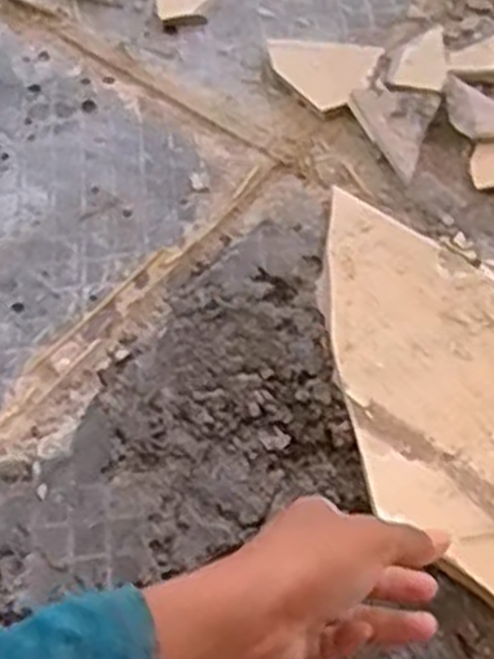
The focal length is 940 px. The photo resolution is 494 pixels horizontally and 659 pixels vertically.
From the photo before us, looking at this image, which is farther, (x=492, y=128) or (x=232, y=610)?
(x=492, y=128)

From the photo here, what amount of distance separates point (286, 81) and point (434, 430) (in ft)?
1.052

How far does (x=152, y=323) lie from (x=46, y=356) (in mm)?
75

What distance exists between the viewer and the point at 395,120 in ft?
2.340

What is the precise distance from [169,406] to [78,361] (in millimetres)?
73

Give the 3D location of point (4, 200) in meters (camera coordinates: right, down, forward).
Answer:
(-0.183, -0.097, 0.721)

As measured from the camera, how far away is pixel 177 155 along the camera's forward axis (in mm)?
733

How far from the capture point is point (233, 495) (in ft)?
1.909

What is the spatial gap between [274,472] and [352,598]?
0.174 meters

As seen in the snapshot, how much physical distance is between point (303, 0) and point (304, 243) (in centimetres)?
25.5

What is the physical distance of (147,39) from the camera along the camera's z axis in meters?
0.795

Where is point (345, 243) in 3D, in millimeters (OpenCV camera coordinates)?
(69, -60, 658)

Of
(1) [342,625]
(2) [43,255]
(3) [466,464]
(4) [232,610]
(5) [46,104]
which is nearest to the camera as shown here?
(4) [232,610]

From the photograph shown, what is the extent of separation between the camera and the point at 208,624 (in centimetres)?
38.6

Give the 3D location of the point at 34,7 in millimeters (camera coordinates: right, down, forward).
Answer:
(-186, -283, 834)

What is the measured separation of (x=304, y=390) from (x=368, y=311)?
0.069 meters

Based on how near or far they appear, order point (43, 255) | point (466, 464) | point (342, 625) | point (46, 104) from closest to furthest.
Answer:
point (342, 625) → point (466, 464) → point (43, 255) → point (46, 104)

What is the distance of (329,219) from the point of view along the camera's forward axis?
675 millimetres

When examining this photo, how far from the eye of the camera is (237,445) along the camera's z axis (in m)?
0.600

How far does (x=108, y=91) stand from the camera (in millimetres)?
773

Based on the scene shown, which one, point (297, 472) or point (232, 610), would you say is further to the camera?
point (297, 472)

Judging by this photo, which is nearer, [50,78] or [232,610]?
[232,610]

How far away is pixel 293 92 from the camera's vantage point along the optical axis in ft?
2.443
